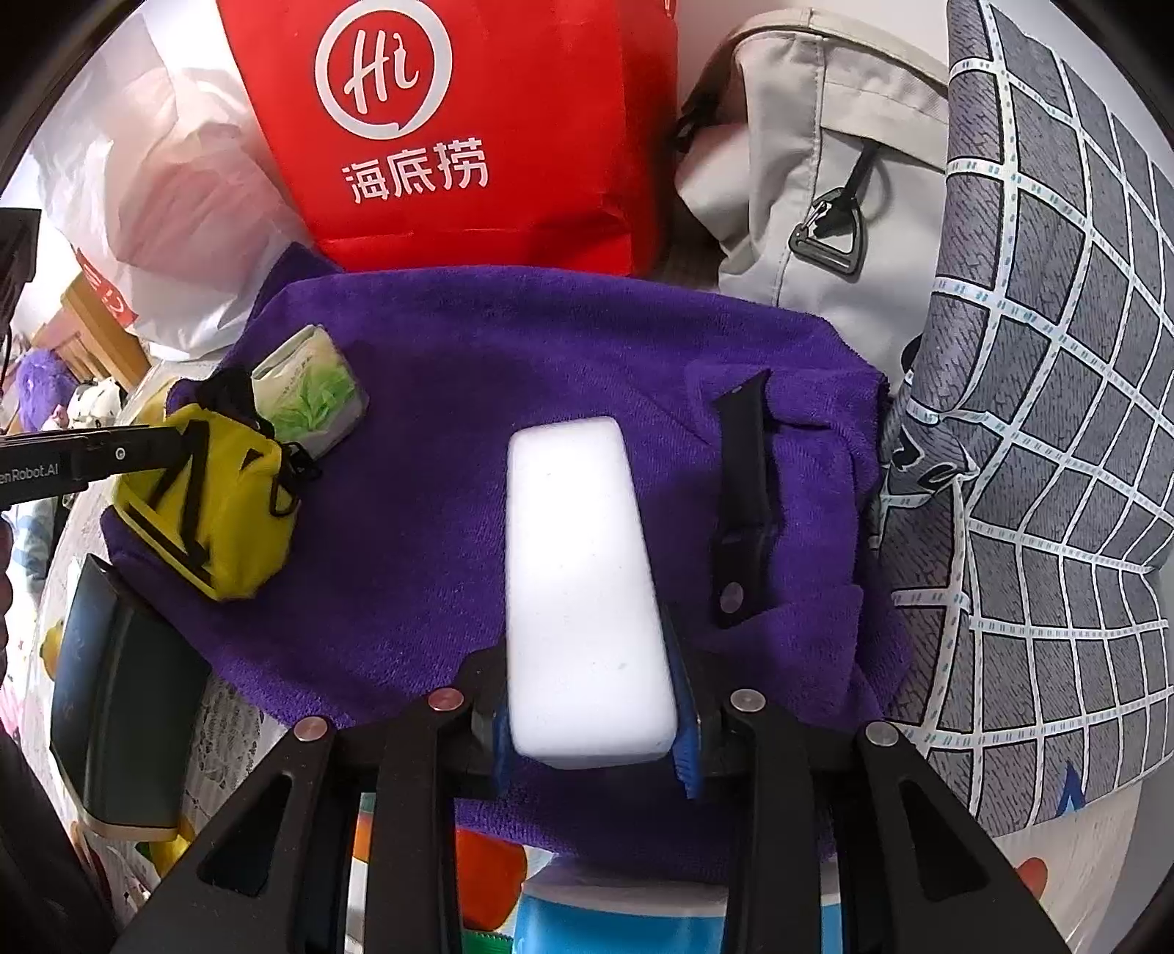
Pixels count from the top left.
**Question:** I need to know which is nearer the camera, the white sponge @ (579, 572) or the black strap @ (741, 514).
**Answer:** The white sponge is nearer the lens.

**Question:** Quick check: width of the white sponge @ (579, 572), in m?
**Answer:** Best guess: 0.031 m.

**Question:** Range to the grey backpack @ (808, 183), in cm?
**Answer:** Close to 14.4 cm.

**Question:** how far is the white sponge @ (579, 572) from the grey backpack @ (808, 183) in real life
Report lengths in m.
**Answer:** Close to 0.186 m.

